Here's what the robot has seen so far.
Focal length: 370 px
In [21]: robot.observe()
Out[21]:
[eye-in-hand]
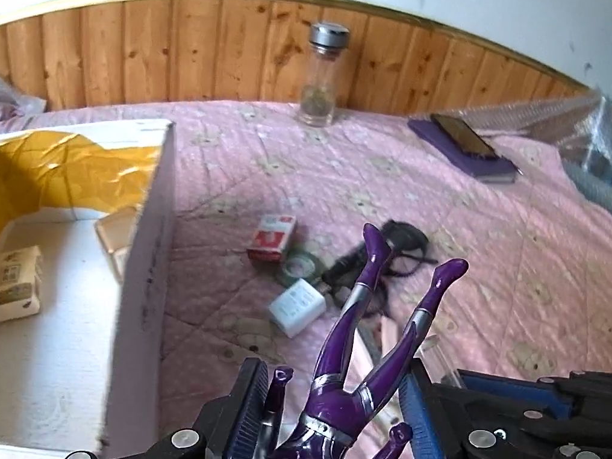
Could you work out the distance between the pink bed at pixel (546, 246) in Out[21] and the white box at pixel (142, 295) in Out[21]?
Approximately 53.7 cm.
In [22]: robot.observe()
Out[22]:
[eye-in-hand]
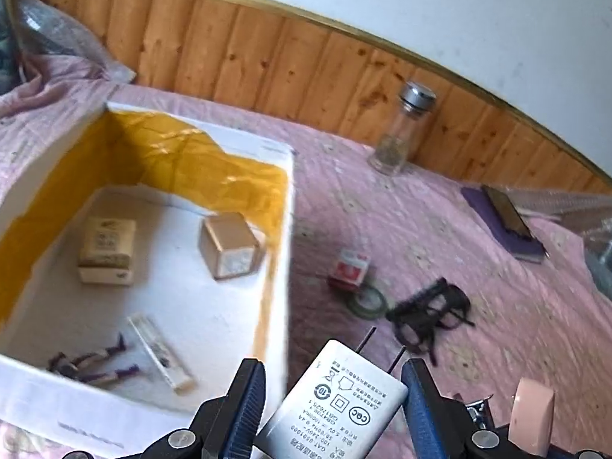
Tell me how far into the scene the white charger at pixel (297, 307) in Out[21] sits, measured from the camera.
About 30.9 cm.
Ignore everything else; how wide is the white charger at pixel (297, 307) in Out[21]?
My estimate is 4.6 cm.
